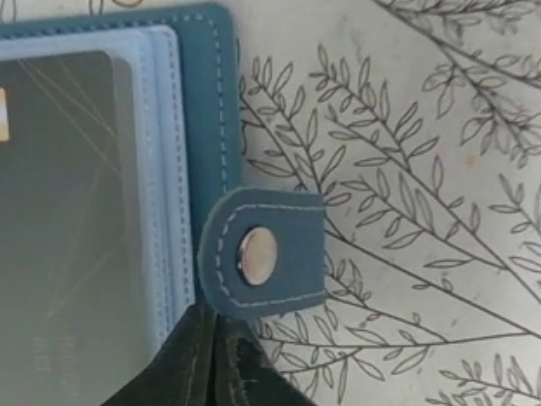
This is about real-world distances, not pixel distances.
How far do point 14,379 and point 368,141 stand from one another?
92mm

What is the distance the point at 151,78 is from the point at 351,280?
0.192ft

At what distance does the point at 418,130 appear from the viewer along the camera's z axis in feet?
0.506

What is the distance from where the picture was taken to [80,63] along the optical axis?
0.495ft

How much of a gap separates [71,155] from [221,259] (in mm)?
44

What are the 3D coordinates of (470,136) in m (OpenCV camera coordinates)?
(0.040, -0.013, 0.153)

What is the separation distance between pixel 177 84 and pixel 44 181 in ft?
0.114

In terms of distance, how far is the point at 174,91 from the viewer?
0.495 ft

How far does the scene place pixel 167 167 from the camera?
15.2 centimetres

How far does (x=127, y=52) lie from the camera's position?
0.495 ft

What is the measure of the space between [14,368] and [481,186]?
10.7cm

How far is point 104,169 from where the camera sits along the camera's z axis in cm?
15.3

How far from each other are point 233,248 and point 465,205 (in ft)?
0.168

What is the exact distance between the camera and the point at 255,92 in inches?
6.19

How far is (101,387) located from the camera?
16.0 cm

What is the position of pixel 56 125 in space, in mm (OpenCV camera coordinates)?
(-44, -16, 153)

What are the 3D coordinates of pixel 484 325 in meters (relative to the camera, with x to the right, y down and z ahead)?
(0.044, 0.025, 0.156)

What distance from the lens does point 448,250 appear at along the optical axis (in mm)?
156
